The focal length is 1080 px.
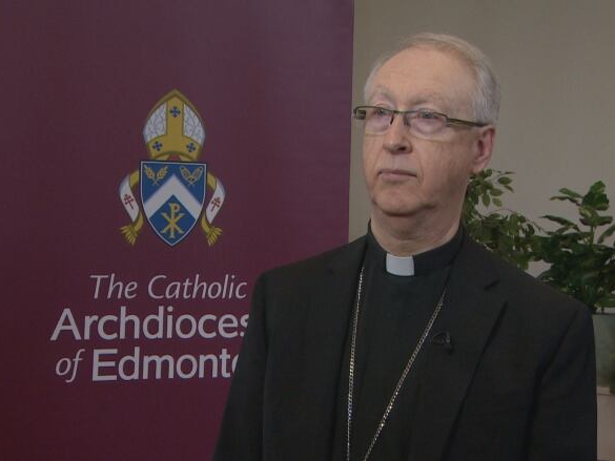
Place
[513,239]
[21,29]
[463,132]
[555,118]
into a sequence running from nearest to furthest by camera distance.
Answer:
[463,132] → [21,29] → [513,239] → [555,118]

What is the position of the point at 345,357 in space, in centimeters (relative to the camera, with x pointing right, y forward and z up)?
(6, 172, -20)

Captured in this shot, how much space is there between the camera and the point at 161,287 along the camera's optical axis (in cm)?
286

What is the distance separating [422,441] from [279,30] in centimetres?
167

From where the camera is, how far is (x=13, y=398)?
8.75ft

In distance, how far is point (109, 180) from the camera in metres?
2.79

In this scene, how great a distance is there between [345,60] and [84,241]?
3.00 feet

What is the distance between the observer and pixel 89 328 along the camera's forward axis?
2.76 metres

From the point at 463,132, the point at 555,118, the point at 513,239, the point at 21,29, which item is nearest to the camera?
the point at 463,132

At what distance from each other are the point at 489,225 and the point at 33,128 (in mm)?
2193

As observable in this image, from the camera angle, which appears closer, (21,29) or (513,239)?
(21,29)

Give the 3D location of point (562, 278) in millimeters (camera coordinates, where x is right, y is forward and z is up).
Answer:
(1034, 4342, -196)

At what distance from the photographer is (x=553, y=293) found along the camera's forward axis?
1666 mm

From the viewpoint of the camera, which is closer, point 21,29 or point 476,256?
point 476,256

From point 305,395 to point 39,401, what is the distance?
4.11 feet

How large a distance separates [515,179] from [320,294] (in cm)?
367

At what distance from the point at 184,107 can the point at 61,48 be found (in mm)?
355

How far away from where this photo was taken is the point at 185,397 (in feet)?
9.48

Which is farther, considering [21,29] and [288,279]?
[21,29]

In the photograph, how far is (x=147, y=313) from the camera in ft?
9.29

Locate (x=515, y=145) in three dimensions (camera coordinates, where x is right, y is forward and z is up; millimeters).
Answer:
(1026, 5288, 420)

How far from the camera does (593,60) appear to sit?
5.11 metres

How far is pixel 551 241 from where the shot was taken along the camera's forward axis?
4354 millimetres
